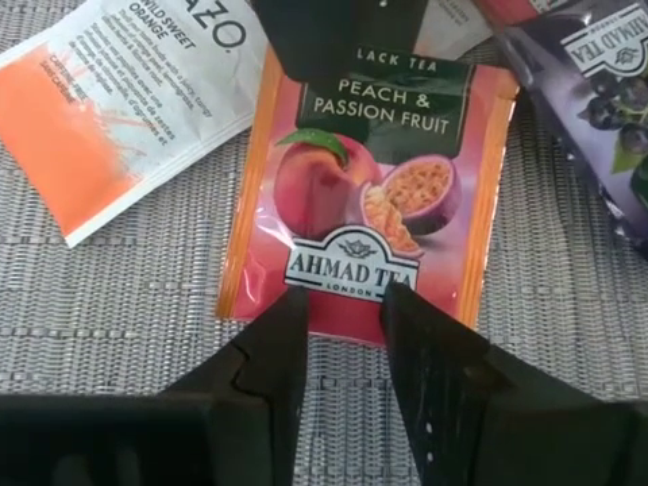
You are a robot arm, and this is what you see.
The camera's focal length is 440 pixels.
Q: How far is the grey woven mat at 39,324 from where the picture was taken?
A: The grey woven mat at 39,324 sits about 11.4 centimetres away.
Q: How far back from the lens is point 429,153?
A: Its depth is about 10.6 centimetres.
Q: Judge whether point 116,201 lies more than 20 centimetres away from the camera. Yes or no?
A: No
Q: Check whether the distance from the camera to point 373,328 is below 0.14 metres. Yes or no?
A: Yes
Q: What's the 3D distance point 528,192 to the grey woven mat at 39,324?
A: Approximately 14.1 centimetres.
